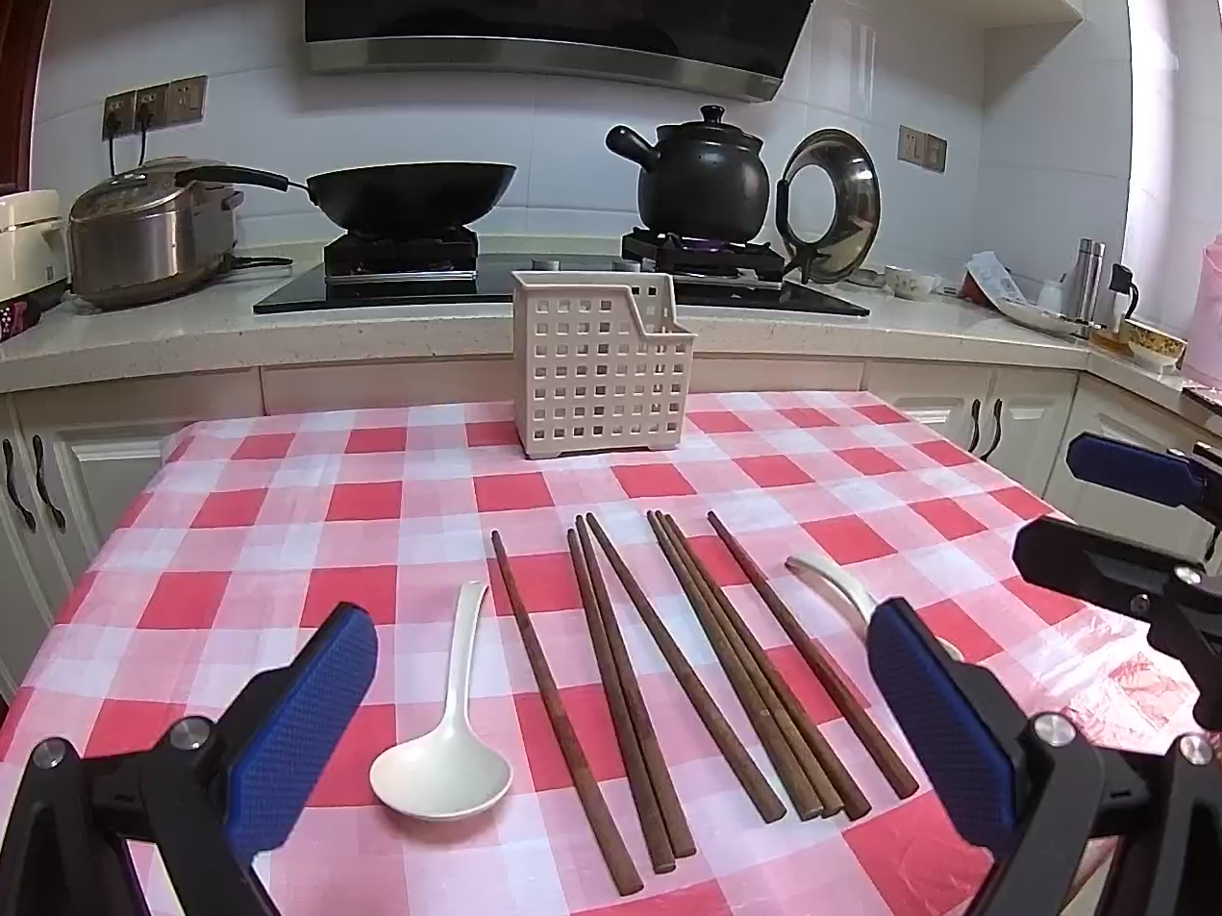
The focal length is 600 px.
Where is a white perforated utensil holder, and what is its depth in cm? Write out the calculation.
Pixel: (601, 348)
Edges: (518, 364), (690, 364)
Span in pixels = 690 - 518 = 172 px
Real span ≈ 14.7 cm
Depth = focal length · real span / span in pixels = 600 · 14.7 / 172 = 51.3 cm
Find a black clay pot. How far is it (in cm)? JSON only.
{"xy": [702, 184], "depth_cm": 81.3}
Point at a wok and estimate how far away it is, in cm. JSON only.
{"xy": [386, 201], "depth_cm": 67.4}
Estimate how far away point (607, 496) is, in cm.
45.0
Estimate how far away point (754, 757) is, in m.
0.232
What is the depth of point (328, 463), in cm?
46.2
